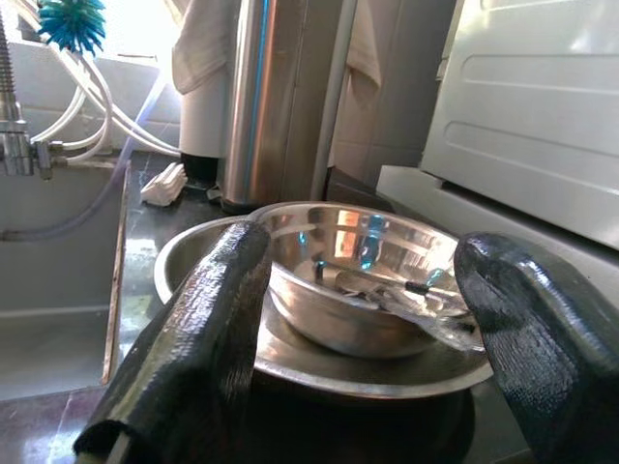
### How far away does the spot at 311,87 sit from the point where this was shot (cm)?
~37.6 cm

### Can you see the white appliance?
yes

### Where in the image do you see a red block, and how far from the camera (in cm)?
No red block in view, so I can't say.

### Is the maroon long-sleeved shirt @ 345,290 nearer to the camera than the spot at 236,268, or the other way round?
I can't see the maroon long-sleeved shirt here.

